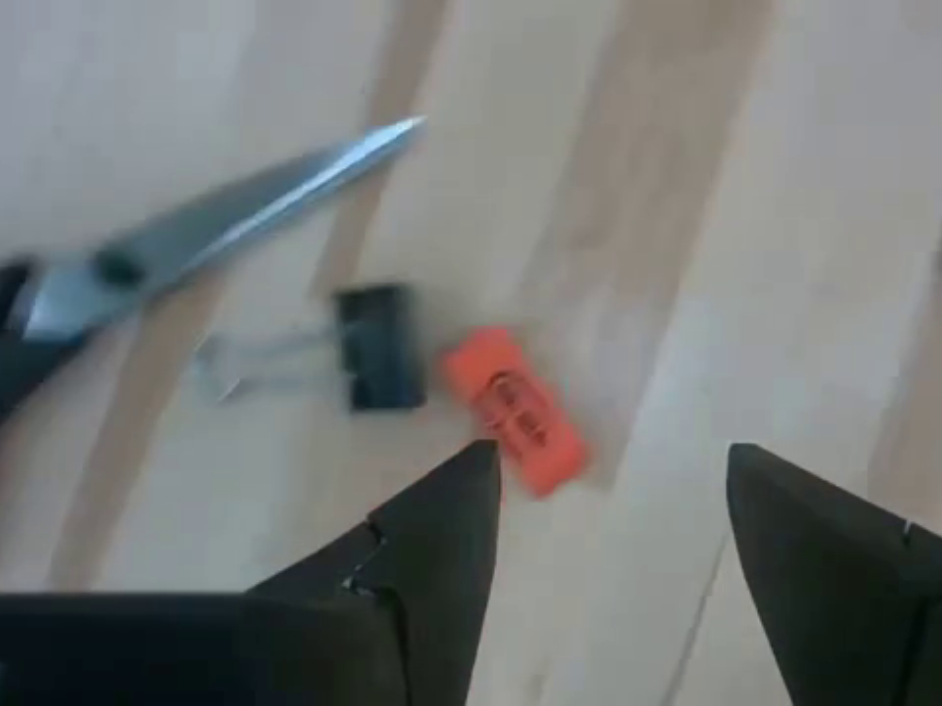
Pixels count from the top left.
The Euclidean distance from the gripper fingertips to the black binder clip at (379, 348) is 8 centimetres.
